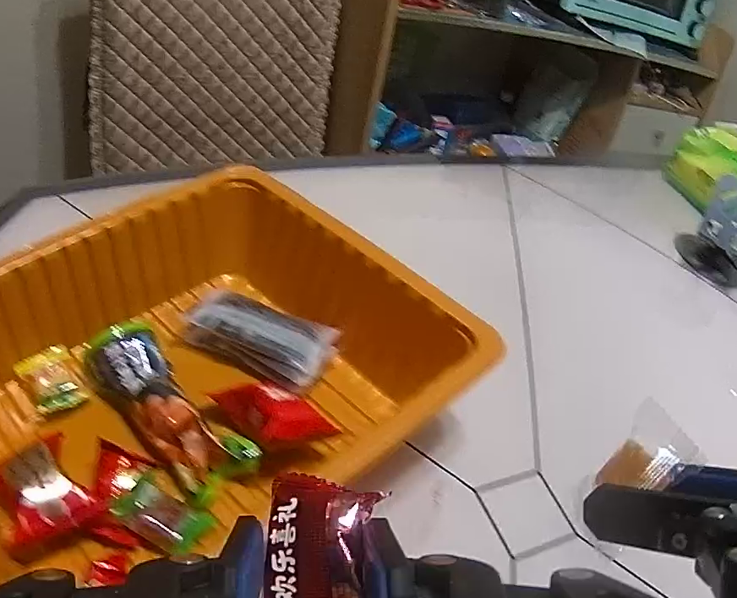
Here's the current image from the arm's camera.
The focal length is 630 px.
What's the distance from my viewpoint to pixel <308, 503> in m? The distance from the camera to pixel <308, 503> comes out to 0.158 metres.
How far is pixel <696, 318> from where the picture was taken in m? From the lens, pixel <696, 318> is about 0.516 metres away.
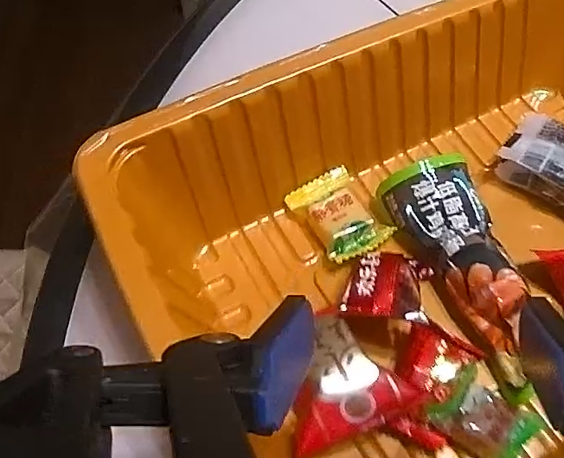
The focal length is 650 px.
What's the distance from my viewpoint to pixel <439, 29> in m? The distance from the camera to pixel <439, 29> comes out to 0.278 metres.
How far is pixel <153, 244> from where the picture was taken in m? From the lens, pixel <153, 244> is about 0.250 metres away.
